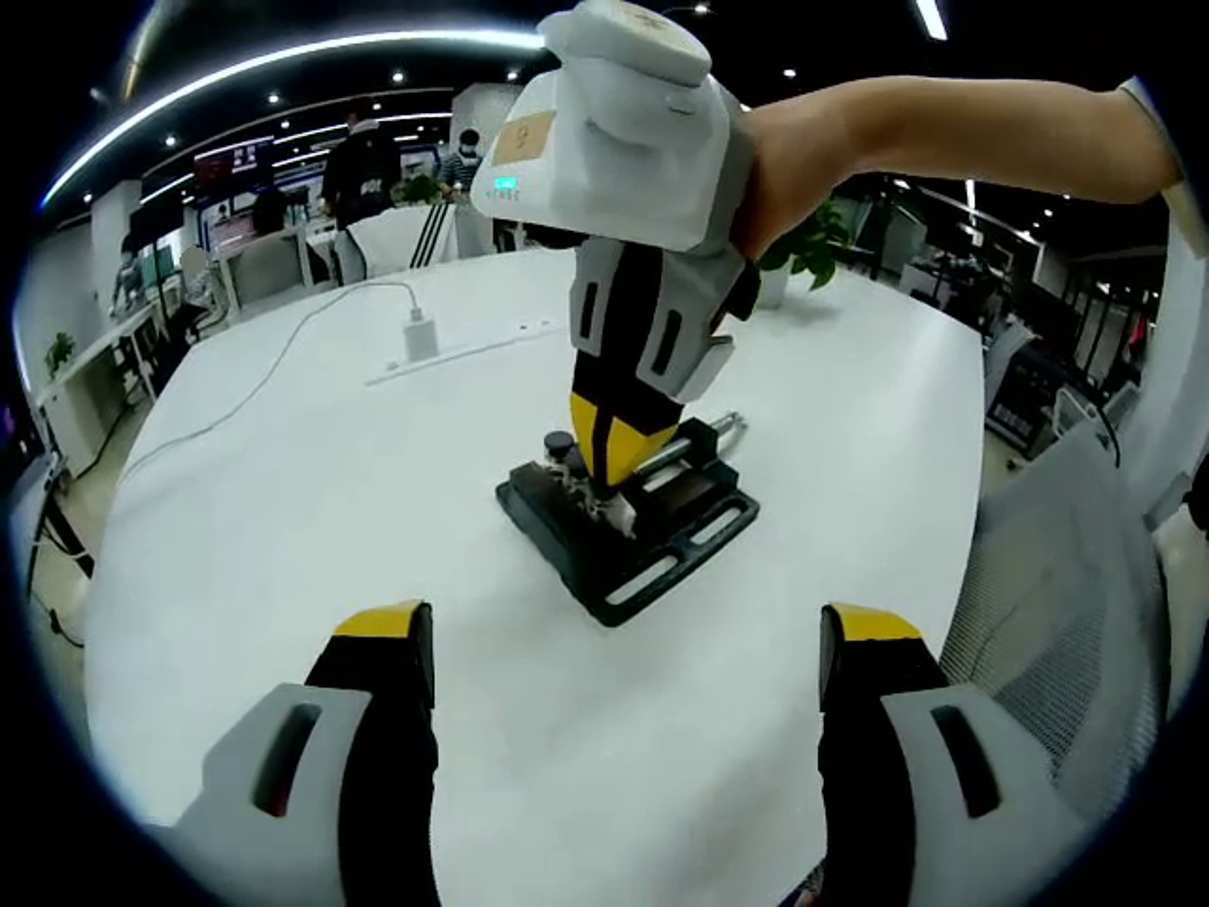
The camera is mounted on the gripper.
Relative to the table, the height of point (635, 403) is 12.1 cm.
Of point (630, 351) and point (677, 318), point (630, 351) is lower.
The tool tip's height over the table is 9.7 cm.
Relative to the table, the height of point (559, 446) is 6.5 cm.
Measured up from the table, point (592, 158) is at 21.9 cm.
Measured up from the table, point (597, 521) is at 4.5 cm.
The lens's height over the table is 21.2 cm.
